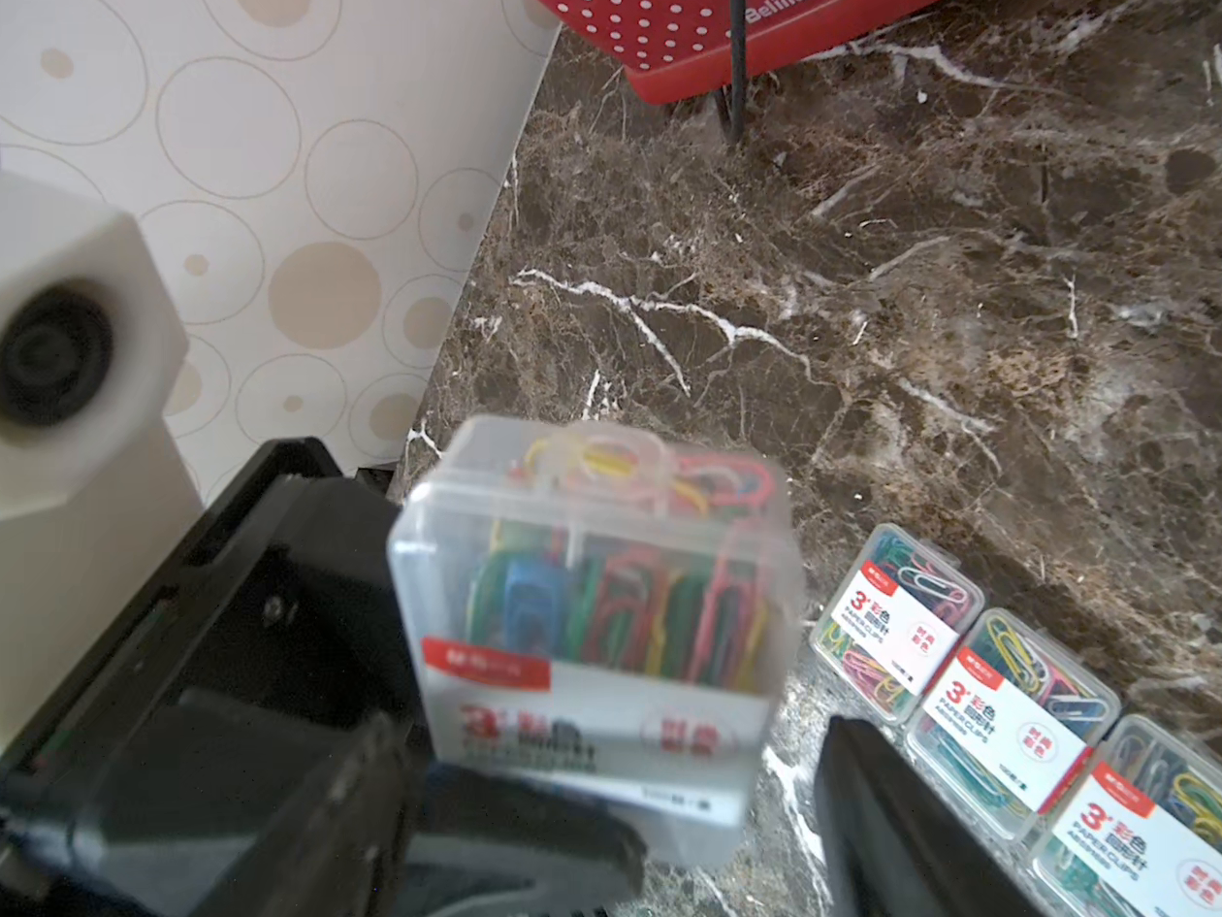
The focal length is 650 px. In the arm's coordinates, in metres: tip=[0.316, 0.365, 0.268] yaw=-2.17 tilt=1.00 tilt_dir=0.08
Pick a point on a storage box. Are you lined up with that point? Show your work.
Storage box: pixel (591, 552)
Going straight down, the gripper lands at: (615, 756)
Gap right in the image ≈ 0.013 m, after correcting for the viewing angle (in raw pixels, the point is left of the landing spot)
Gap up in the image ≈ 0.027 m
Image right, in the arm's axes = (cos(yaw), sin(yaw)) = (cos(-2.17), sin(-2.17)) = (-0.564, -0.826)
Image up, in the arm's axes = (-sin(yaw), cos(yaw)) = (0.826, -0.564)
Move = gap right × image right + gap up × image up = 0.013 × (-0.564, -0.826) + 0.027 × (0.826, -0.564) = (0.015, -0.026) m
Goal = tip + move = (0.316, 0.365) + (0.015, -0.026) = (0.331, 0.339) m
Distance to move = √(0.015² + (-0.026)²) = 0.030 m
Lined up (within 0.02 m)? 0.030 ≥ 0.02, so no
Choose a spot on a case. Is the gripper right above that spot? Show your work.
Case: pixel (1017, 714)
Going straight down, the gripper lands at: (615, 756)
Gap right in the image ≈ -0.006 m, after correcting for the viewing angle (in raw pixels, the point is right of the landing spot)
Gap up in the image ≈ -0.026 m, after correcting for the viewing angle (in raw pixels, the point is above the landing spot)
Image right, in the arm's axes = (cos(yaw), sin(yaw)) = (cos(-2.17), sin(-2.17)) = (-0.564, -0.826)
Image up, in the arm's axes = (-sin(yaw), cos(yaw)) = (0.826, -0.564)
Move = gap right × image right + gap up × image up = -0.006 × (-0.564, -0.826) + (-0.026) × (0.826, -0.564) = (-0.018, 0.020) m
Goal = tip + move = (0.316, 0.365) + (-0.018, 0.020) = (0.298, 0.385) m
Distance to move = √((-0.018)² + 0.020²) = 0.027 m
Lined up (within 0.02 m)? 0.027 ≥ 0.02, so no
